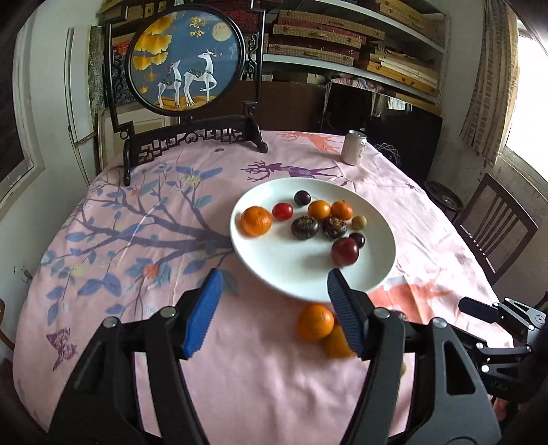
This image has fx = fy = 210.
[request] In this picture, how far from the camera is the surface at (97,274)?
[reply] approx. 22.8 centimeters
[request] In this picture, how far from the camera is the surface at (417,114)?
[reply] approx. 107.2 centimeters
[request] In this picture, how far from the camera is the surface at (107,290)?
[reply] approx. 21.4 centimeters
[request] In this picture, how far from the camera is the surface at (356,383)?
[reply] approx. 16.3 centimeters
